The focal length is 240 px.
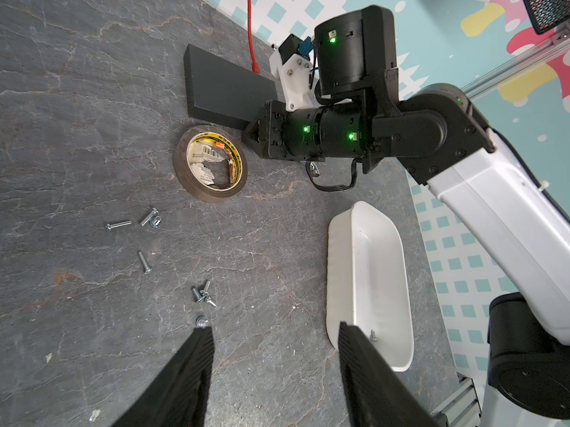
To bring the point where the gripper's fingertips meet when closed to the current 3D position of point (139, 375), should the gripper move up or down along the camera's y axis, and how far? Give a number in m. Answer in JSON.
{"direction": "down", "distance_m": 0.094}

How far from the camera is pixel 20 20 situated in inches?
8.95

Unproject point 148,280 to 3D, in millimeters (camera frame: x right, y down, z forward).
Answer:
(-144, 65, 243)

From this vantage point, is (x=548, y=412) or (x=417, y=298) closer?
(x=548, y=412)

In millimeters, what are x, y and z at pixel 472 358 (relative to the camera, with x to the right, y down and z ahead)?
(492, 359, 666)

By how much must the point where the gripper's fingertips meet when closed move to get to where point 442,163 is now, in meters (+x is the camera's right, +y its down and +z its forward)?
(0.139, -0.088, 0.113)

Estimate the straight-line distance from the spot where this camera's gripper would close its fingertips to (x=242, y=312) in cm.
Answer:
22.1

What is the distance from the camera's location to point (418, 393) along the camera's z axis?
504mm

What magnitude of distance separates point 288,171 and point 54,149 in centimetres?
31.3

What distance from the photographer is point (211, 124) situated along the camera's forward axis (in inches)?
13.49

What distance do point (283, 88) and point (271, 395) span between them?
0.36 metres

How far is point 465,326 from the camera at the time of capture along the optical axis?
685 mm

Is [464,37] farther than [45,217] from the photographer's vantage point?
Yes

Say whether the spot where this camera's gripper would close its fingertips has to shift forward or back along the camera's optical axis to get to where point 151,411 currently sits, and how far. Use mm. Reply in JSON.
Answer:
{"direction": "back", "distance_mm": 40}

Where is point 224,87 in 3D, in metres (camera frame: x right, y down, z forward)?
(-0.093, -0.178, 0.350)

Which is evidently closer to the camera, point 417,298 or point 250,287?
point 250,287

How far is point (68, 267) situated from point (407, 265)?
661 mm

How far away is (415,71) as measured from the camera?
2.199 ft

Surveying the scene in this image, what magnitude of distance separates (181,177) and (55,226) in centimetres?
12.8

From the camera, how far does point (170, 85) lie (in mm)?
320

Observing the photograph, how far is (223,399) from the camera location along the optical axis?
260 millimetres

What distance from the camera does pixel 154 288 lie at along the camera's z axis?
0.24 meters

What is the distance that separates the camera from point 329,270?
0.42 metres

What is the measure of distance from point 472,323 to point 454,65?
0.66 metres

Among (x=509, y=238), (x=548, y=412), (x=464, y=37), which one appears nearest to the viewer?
(x=509, y=238)

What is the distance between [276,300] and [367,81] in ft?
0.89

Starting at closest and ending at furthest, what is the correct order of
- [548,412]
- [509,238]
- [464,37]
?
[509,238] → [548,412] → [464,37]
